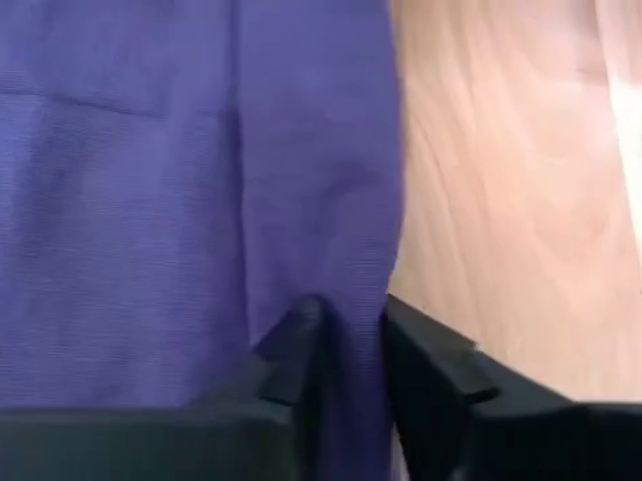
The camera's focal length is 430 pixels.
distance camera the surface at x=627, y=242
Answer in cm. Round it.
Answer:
Approximately 13 cm.
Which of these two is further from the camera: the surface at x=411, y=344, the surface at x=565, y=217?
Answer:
That's the surface at x=565, y=217.
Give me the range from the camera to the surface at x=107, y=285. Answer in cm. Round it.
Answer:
11 cm or so.
